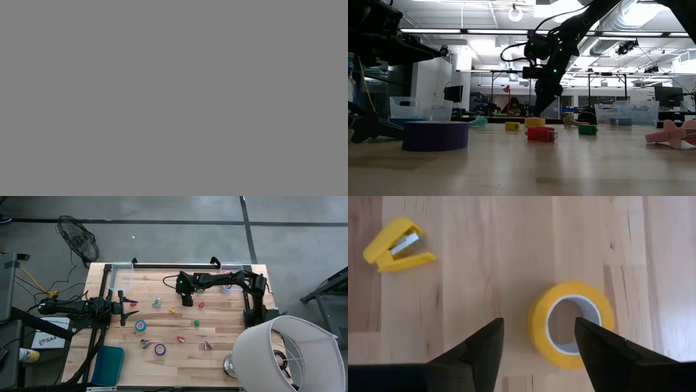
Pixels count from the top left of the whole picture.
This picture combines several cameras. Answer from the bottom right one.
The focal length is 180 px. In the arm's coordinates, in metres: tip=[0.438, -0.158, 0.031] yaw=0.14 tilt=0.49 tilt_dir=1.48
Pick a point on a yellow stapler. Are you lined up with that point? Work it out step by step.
Yellow stapler: at (396, 246)
Going straight down, the gripper lands at: (539, 323)
Gap right in the image: about -0.100 m
Gap up in the image: about 0.052 m
Image right, in the arm's axes = (cos(yaw), sin(yaw)) = (cos(0.14), sin(0.14)) = (0.990, 0.140)
Image up, in the arm's axes = (-sin(yaw), cos(yaw)) = (-0.140, 0.990)
Move = gap right * image right + gap up * image up = -0.100 * (0.990, 0.140) + 0.052 * (-0.140, 0.990) = (-0.106, 0.037) m
New position = tip + move = (0.438, -0.158) + (-0.106, 0.037) = (0.332, -0.121) m
Distance to move = sqrt((-0.106)^2 + 0.037^2) = 0.112 m
Lined up (within 0.02 m)? 0.112 >= 0.02, so no
